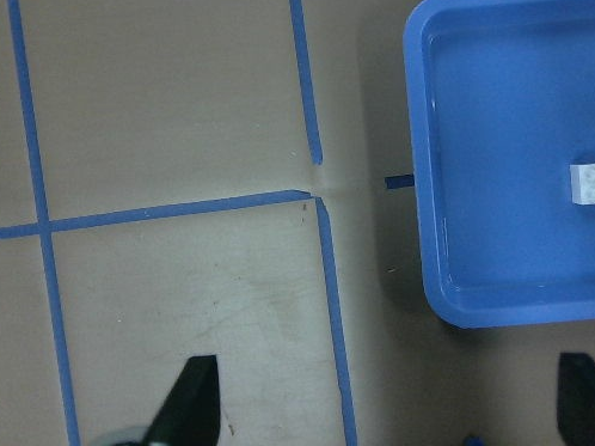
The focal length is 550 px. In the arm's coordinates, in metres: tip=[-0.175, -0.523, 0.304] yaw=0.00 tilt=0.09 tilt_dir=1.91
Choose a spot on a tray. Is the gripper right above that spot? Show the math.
Tray: pixel (534, 80)
Going straight down, the gripper lands at: (374, 220)
Offset right in the image ≈ 0.135 m
Offset up in the image ≈ 0.116 m
Image right, in the arm's axes = (cos(yaw), sin(yaw)) = (cos(0.00), sin(0.00)) = (1.000, 0.000)
Image up, in the arm's axes = (-sin(yaw), cos(yaw)) = (0.000, 1.000)
Move = offset right * image right + offset up * image up = 0.135 * (1.000, 0.000) + 0.116 * (0.000, 1.000) = (0.135, 0.116) m
New position = tip + move = (-0.175, -0.523) + (0.135, 0.116) = (-0.040, -0.407) m
Length of the move = sqrt(0.135^2 + 0.116^2) = 0.178 m
Lined up (within 0.02 m)? 0.178 >= 0.02, so no
